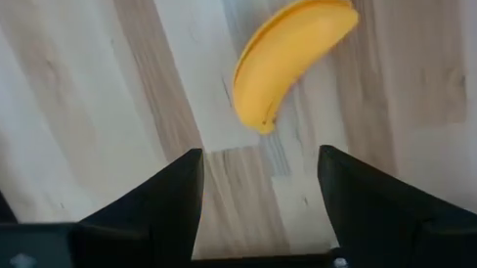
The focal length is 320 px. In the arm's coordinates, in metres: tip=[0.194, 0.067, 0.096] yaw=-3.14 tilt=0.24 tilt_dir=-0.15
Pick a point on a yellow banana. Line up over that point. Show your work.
Yellow banana: at (290, 59)
Spot straight below the gripper: (281, 94)
Error right in the picture ≈ 0.005 m
Error up in the picture ≈ 0.023 m
Picture right, in the arm's axes = (cos(yaw), sin(yaw)) = (cos(-3.14), sin(-3.14)) = (-1.000, -0.002)
Picture up, in the arm's axes = (-sin(yaw), cos(yaw)) = (0.002, -1.000)
Move = error right × picture right + error up × picture up = 0.005 × (-1.000, -0.002) + 0.023 × (0.002, -1.000) = (-0.005, -0.023) m
Goal = tip + move = (0.194, 0.067) + (-0.005, -0.023) = (0.189, 0.044) m
Length of the move = √((-0.005)² + (-0.023)²) = 0.024 m
Lined up before moving (within 0.02 m)? 0.024 ≥ 0.02, so no
